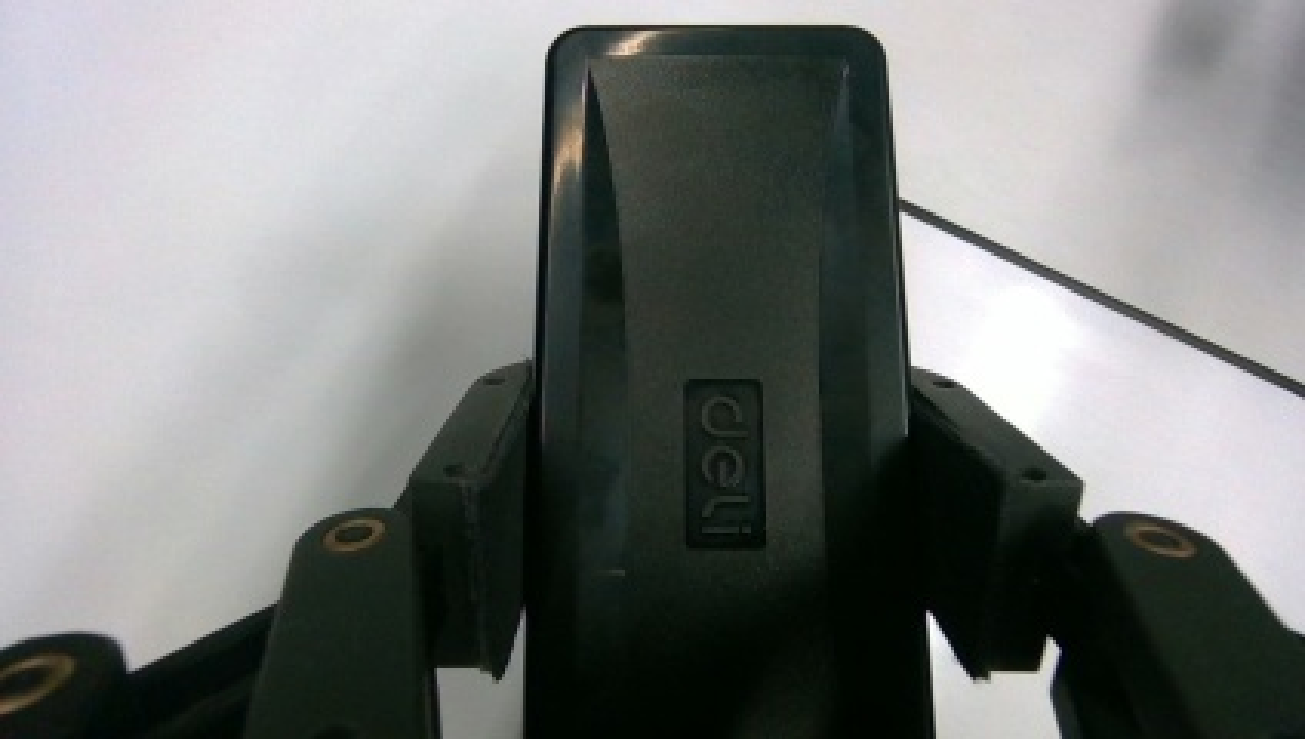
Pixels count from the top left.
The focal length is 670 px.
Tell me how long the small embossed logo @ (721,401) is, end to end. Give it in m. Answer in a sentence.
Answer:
The overall length of the small embossed logo @ (721,401) works out to 0.02 m.
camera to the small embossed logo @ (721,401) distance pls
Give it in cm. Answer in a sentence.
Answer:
From where the picture was taken, the small embossed logo @ (721,401) is about 8 cm away.
